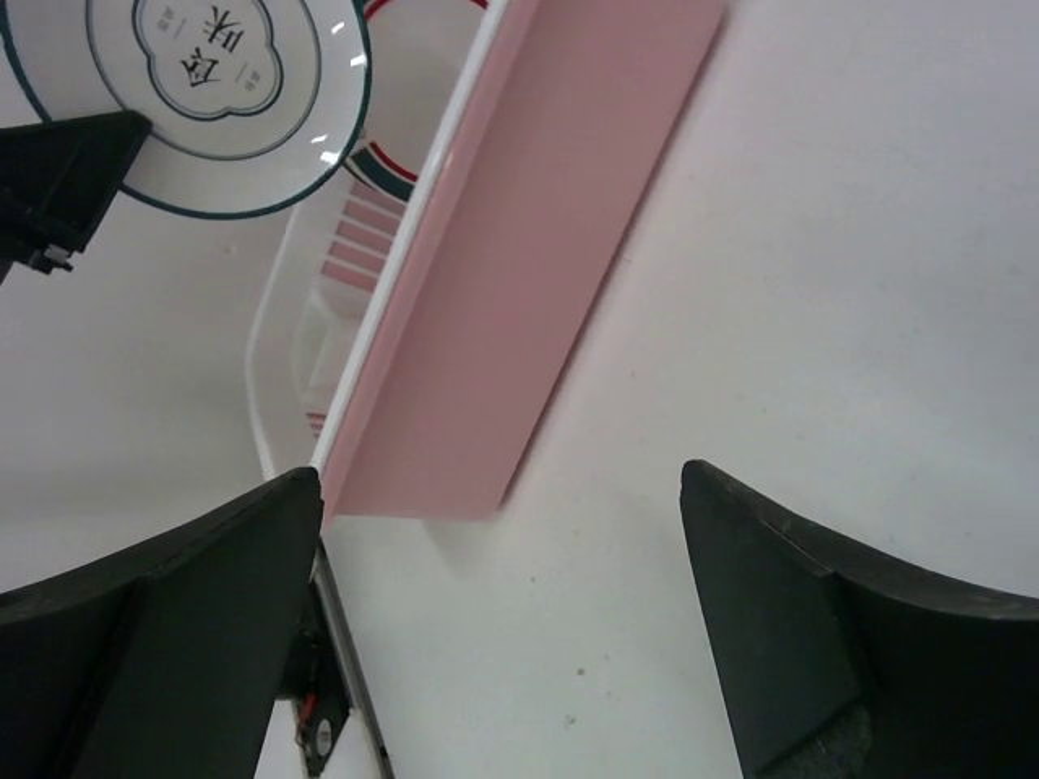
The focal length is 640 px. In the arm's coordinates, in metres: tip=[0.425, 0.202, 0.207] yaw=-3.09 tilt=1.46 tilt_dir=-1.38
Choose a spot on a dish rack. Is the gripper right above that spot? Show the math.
Dish rack: pixel (416, 328)
Where the gripper would land: (867, 584)
Gap right in the image ≈ -0.149 m
Gap up in the image ≈ 0.150 m
Image right, in the arm's axes = (cos(yaw), sin(yaw)) = (cos(-3.09), sin(-3.09)) = (-0.999, -0.052)
Image up, in the arm's axes = (-sin(yaw), cos(yaw)) = (0.052, -0.999)
Move = gap right × image right + gap up × image up = -0.149 × (-0.999, -0.052) + 0.150 × (0.052, -0.999) = (0.157, -0.142) m
New position = tip + move = (0.425, 0.202) + (0.157, -0.142) = (0.582, 0.060) m
Distance to move = √(0.157² + (-0.142)²) = 0.212 m
Lined up (within 0.02 m)? 0.212 ≥ 0.02, so no
